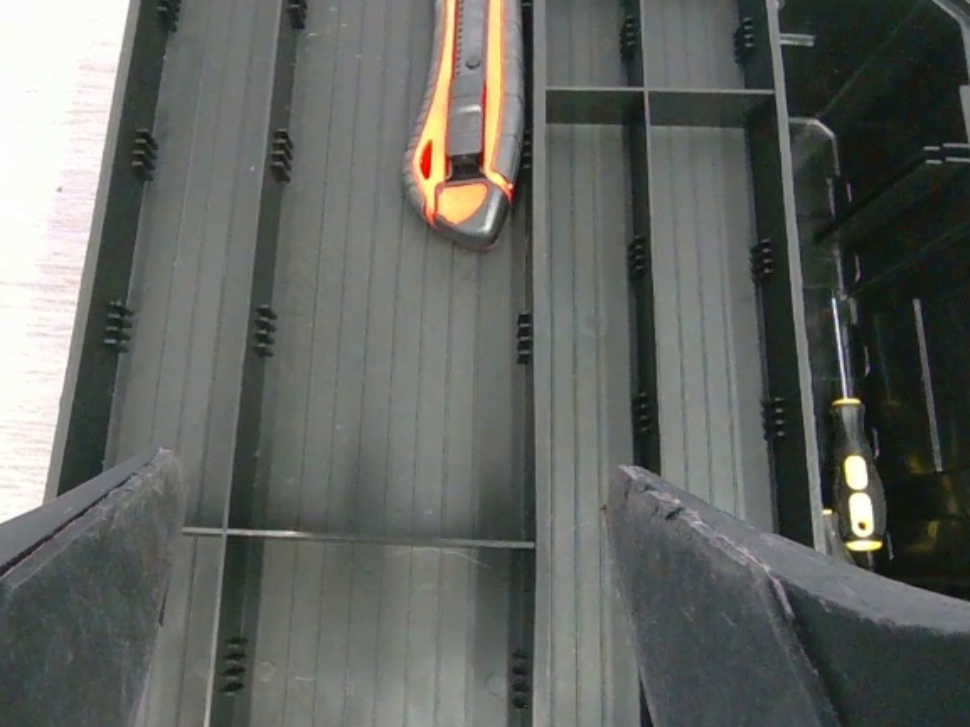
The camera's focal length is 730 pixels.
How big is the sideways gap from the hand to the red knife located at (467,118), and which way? 24mm to the right
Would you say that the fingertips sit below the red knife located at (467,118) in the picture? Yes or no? yes
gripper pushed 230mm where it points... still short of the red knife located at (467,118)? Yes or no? no
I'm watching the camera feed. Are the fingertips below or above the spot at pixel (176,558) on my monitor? above
